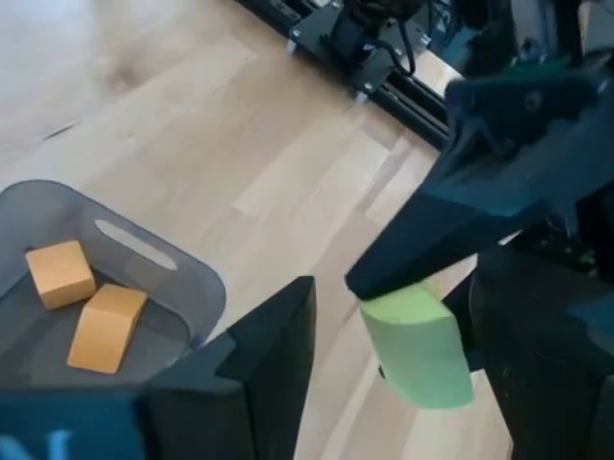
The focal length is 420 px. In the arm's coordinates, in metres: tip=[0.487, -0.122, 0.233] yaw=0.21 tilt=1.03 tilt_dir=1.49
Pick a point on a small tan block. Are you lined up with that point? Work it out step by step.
Small tan block: pixel (59, 267)
Spot straight below the gripper: (395, 303)
Error right in the picture: about -0.126 m
Error up in the picture: about 0.084 m
Picture right, in the arm's axes = (cos(yaw), sin(yaw)) = (cos(0.21), sin(0.21)) = (0.978, 0.208)
Picture up, in the arm's axes = (-sin(yaw), cos(yaw)) = (-0.208, 0.978)
Move = error right * picture right + error up * picture up = -0.126 * (0.978, 0.208) + 0.084 * (-0.208, 0.978) = (-0.141, 0.056) m
Target = tip + move = (0.487, -0.122) + (-0.141, 0.056) = (0.346, -0.066) m
Length of the move = sqrt((-0.141)^2 + 0.056^2) = 0.152 m
Lined up (within 0.02 m)? 0.152 >= 0.02, so no
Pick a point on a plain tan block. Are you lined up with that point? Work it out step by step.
Plain tan block: pixel (110, 313)
Spot straight below the gripper: (395, 303)
Error right in the picture: about -0.089 m
Error up in the picture: about 0.061 m (as if seen from straight overhead; perspective puts the point's pixel below the landing spot)
Picture right, in the arm's axes = (cos(yaw), sin(yaw)) = (cos(0.21), sin(0.21)) = (0.978, 0.208)
Picture up, in the arm's axes = (-sin(yaw), cos(yaw)) = (-0.208, 0.978)
Move = error right * picture right + error up * picture up = -0.089 * (0.978, 0.208) + 0.061 * (-0.208, 0.978) = (-0.100, 0.041) m
Target = tip + move = (0.487, -0.122) + (-0.100, 0.041) = (0.387, -0.081) m
Length of the move = sqrt((-0.100)^2 + 0.041^2) = 0.108 m
Lined up (within 0.02 m)? 0.108 >= 0.02, so no
